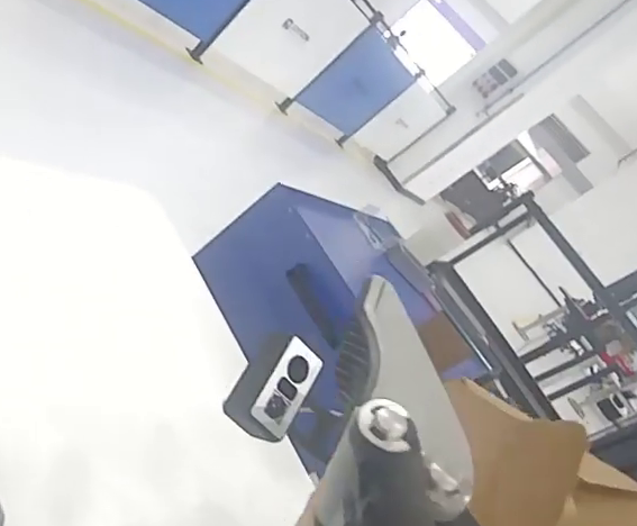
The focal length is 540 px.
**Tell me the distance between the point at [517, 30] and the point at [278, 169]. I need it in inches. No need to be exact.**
130 inches

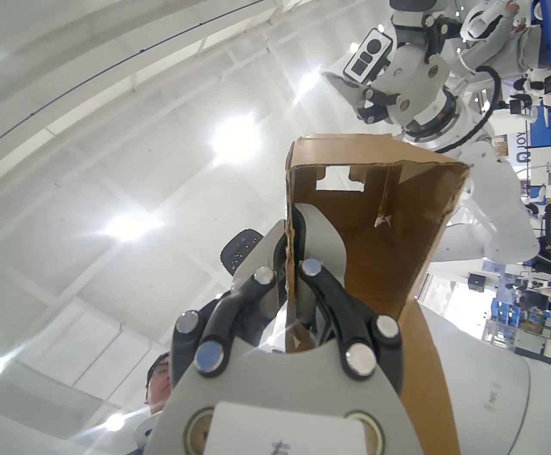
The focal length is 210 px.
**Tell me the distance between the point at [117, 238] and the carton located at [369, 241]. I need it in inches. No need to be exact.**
146 inches

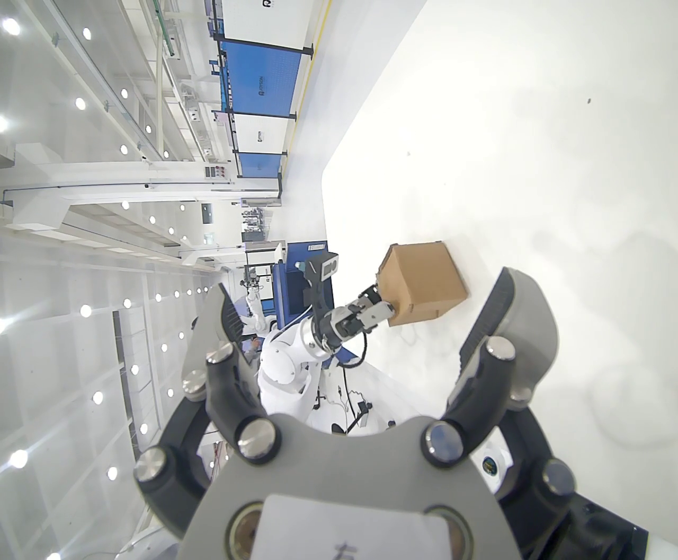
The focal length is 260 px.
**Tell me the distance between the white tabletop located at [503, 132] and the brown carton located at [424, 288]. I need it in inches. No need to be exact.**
8 inches

